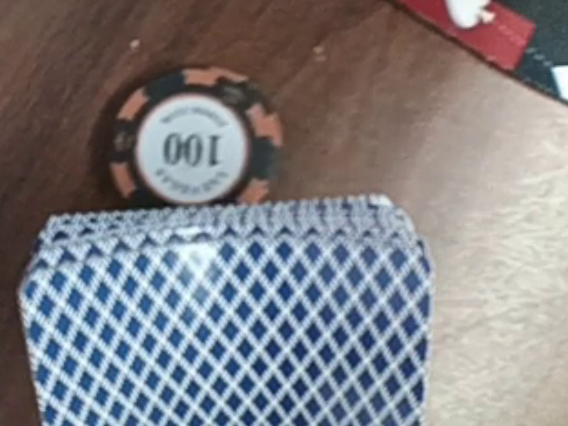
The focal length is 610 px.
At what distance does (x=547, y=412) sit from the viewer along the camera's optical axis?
16.8cm

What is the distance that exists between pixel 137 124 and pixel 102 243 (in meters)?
0.069

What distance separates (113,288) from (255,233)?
0.068 ft

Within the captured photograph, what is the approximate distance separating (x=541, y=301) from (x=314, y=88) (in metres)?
0.090

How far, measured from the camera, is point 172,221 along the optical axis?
0.295ft

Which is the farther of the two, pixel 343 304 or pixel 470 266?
pixel 470 266

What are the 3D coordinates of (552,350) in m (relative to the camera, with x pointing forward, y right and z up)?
(0.169, 0.080, -0.042)

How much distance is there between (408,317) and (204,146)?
8.0cm

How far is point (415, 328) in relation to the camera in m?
0.084

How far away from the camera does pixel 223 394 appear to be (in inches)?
3.23

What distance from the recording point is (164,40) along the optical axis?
0.157 metres

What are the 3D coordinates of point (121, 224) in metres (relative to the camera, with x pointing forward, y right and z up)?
(0.089, -0.024, -0.002)

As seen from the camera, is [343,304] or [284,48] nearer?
[343,304]

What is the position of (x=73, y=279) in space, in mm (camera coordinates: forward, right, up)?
(78, -28, -9)

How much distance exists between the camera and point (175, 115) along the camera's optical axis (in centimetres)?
14.7

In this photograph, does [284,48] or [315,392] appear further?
[284,48]

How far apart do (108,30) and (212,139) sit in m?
0.044

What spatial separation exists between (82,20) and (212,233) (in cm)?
9.9

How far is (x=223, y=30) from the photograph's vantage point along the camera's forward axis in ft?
0.520

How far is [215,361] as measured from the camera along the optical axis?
8.2 centimetres

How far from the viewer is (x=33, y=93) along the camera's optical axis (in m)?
0.152
